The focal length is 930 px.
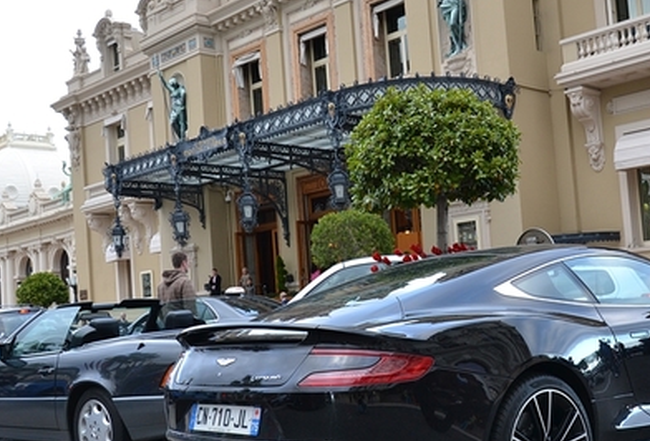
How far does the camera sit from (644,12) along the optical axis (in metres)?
20.1

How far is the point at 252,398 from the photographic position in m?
4.17

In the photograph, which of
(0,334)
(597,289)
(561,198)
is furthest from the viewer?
(561,198)

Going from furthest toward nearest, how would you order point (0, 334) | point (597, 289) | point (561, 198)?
point (561, 198)
point (0, 334)
point (597, 289)

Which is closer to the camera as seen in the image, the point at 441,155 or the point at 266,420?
the point at 266,420

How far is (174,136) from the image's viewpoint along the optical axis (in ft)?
100

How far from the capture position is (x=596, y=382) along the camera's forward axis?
4466mm

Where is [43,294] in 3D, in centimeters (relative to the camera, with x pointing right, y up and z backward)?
(-964, -256, -3286)

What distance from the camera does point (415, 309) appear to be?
4347mm

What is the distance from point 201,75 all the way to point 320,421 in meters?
26.1

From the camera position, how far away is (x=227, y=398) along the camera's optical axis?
4.31 metres

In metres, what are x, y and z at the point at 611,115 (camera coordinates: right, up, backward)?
(6.29, 2.32, -20.13)

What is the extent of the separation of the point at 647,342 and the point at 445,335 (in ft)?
4.68

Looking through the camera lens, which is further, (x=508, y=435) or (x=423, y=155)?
(x=423, y=155)

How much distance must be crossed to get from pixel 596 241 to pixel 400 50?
7628 millimetres

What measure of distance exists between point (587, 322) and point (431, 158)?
11476 mm

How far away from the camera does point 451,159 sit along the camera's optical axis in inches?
633

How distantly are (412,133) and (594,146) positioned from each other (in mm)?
6096

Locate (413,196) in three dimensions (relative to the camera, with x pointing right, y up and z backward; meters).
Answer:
(1.56, 0.42, -16.31)

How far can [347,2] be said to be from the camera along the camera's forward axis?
25085 mm

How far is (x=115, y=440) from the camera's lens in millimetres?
7221

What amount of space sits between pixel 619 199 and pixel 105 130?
878 inches

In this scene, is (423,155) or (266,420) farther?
(423,155)
